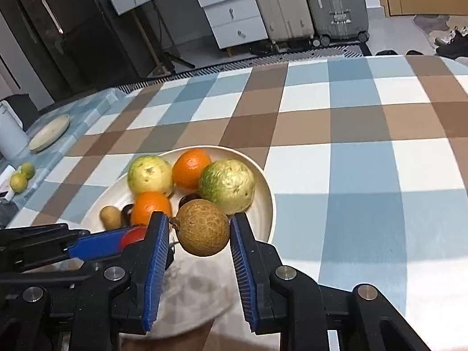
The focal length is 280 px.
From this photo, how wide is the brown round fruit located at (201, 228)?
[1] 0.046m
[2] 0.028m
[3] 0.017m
2
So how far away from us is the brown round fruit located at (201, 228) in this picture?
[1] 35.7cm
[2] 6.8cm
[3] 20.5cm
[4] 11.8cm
4
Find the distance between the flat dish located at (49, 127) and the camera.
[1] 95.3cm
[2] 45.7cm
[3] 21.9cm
1
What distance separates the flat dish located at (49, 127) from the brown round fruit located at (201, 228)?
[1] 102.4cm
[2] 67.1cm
1
